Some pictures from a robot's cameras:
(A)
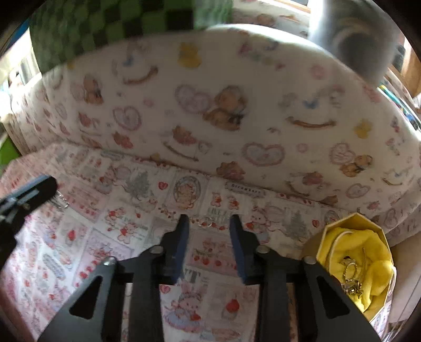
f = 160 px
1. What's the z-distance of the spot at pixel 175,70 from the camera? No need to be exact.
The depth is 0.09 m.
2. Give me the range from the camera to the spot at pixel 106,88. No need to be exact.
Approximately 0.11 m.
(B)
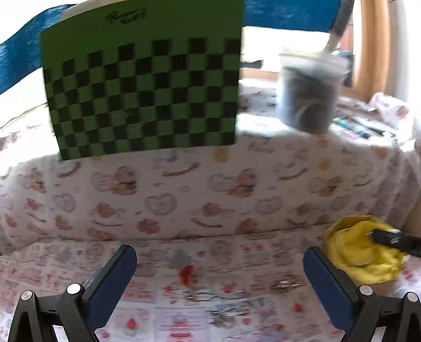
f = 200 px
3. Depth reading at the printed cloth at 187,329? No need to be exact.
I'd estimate 0.15 m.
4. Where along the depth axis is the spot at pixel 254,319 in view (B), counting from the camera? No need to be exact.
It's roughly 0.15 m from the lens.
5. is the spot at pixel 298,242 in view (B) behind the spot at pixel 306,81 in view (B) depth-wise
Yep
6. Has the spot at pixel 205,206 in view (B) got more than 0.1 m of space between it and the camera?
Yep
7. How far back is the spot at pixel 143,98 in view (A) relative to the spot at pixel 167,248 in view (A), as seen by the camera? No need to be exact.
by 0.03 m
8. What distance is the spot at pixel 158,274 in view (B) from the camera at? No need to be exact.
0.20 m or so.
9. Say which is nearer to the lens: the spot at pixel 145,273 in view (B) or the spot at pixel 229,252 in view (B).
The closer one is the spot at pixel 145,273 in view (B).
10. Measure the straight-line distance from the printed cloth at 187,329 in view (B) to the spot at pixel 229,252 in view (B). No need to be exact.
0.11 m or so.
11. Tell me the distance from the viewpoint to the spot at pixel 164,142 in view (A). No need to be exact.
That's 0.15 m.
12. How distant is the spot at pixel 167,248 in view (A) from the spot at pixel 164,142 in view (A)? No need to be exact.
Best guess: 0.10 m.
